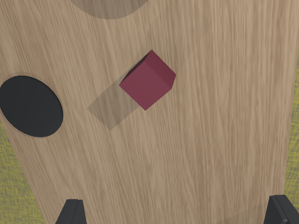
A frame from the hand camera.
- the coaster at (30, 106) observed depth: 38.6 centimeters.
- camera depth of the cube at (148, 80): 29.1 centimeters.
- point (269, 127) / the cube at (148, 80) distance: 15.7 centimeters.
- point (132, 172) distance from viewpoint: 41.2 centimeters.
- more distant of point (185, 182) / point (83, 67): Point (185, 182).
